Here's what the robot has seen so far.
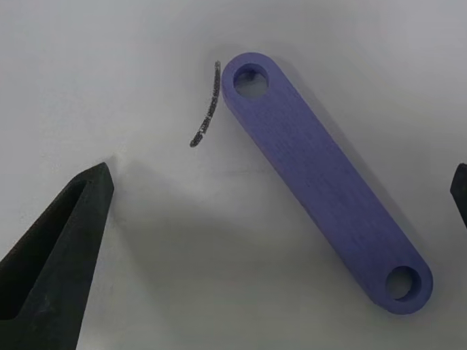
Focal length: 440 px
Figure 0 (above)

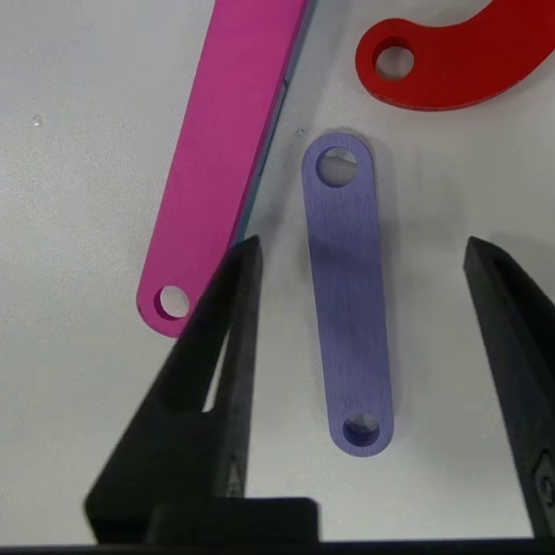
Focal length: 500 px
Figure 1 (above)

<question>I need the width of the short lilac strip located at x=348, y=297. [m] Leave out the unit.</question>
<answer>0.019</answer>
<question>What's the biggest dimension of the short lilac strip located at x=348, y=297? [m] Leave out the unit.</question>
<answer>0.090</answer>
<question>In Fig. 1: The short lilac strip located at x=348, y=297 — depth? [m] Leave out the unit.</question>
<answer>0.134</answer>
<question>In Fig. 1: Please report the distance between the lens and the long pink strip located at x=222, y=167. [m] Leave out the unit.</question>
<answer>0.123</answer>
